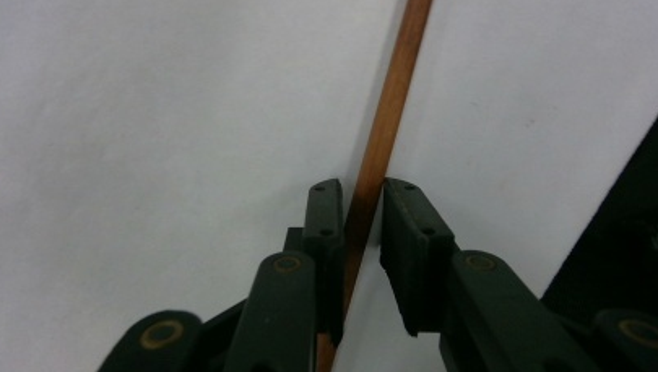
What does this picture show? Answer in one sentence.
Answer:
A black gripper has its two fingers around a thin brown stick above a plain white surface.
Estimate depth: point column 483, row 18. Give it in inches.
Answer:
4.0
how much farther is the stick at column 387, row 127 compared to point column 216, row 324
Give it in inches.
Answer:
1.7
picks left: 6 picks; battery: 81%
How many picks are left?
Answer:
There are 6 picks left.
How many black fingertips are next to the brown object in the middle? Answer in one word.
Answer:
Two
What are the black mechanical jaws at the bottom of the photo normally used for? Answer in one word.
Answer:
Gripping
